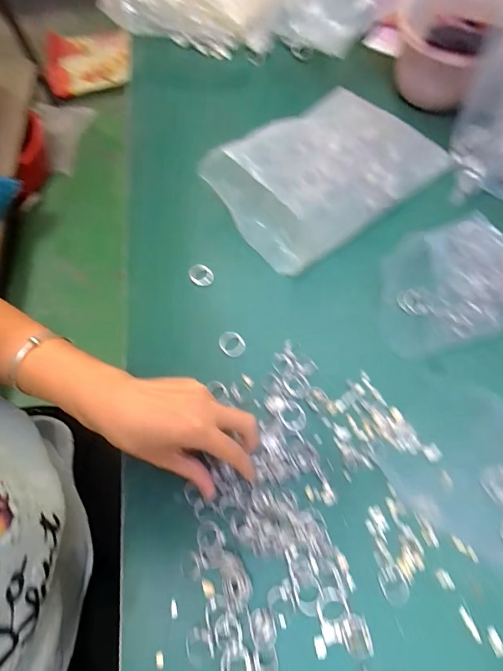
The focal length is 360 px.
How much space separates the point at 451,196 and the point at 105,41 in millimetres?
1854

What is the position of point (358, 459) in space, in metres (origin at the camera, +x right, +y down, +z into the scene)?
(0.097, 0.112, 0.327)

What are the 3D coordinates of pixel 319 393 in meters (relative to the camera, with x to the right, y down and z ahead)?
(0.066, 0.056, 0.349)

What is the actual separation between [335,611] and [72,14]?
100.38 inches

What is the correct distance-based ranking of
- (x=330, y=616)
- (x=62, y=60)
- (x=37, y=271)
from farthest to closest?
(x=62, y=60) → (x=37, y=271) → (x=330, y=616)

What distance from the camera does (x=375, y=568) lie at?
0.295 m

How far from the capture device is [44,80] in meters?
1.496

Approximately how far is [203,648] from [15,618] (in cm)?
13.5

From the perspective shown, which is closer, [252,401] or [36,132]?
[252,401]

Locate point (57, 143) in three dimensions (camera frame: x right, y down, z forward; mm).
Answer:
(-791, -780, 1477)

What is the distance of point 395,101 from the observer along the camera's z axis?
523mm

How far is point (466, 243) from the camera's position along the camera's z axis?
39.6 cm

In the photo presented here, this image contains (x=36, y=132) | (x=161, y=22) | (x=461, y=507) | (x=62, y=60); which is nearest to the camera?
(x=461, y=507)

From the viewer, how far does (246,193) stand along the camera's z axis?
424 millimetres

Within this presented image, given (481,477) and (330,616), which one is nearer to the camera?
(330,616)

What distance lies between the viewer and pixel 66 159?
146.8 cm

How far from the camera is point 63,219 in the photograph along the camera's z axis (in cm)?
123.4

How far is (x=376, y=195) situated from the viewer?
43.2 centimetres

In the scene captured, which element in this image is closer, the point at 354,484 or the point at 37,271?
the point at 354,484

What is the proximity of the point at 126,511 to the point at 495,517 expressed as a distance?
1.027 ft

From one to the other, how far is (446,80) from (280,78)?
0.705 ft

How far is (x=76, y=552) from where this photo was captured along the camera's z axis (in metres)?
0.375

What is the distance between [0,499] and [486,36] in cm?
59.4
